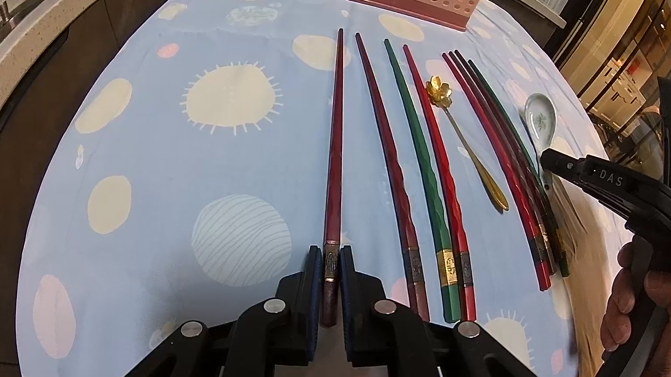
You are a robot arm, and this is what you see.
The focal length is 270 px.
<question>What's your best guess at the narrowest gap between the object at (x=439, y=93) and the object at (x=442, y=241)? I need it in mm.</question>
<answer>29 mm</answer>
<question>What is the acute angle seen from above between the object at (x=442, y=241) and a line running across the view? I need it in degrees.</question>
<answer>82°</answer>
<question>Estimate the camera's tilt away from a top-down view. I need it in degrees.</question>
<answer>30°</answer>
